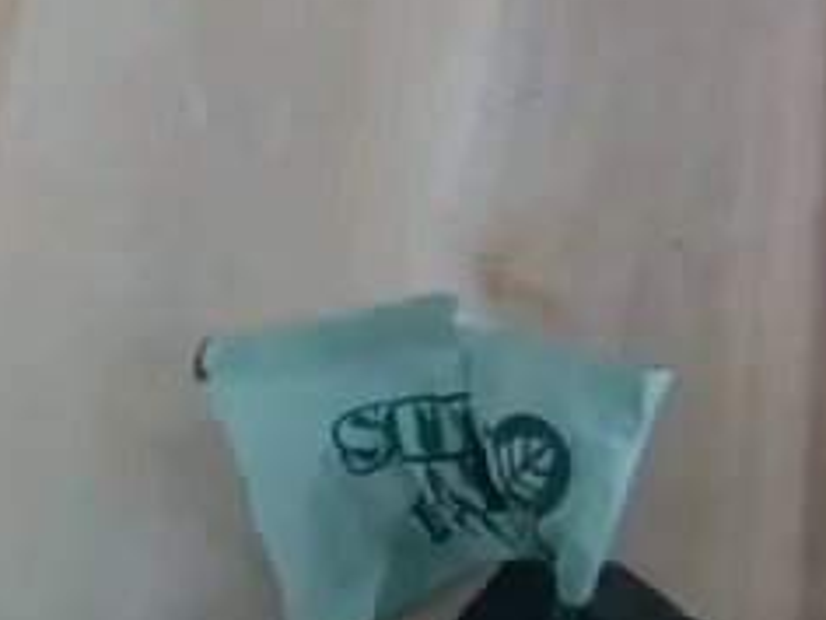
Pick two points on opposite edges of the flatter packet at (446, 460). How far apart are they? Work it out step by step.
Actual span ≈ 3.7 cm
Endpoints: (249, 496), (652, 423)
Apparent span = √((652 − 249)² + (496 − 423)²) = 410 px
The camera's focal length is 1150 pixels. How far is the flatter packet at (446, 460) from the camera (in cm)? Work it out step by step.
Depth = focal length × actual span ÷ apparent span = 1150 × 3.7 ÷ 410 = 10.4 cm
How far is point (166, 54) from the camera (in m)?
0.117
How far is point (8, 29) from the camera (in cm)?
11.5
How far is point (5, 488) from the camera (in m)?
0.106
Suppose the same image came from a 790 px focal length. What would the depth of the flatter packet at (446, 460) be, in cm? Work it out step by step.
Depth = focal length × actual span ÷ apparent span = 790 × 3.7 ÷ 410 = 7.1 cm
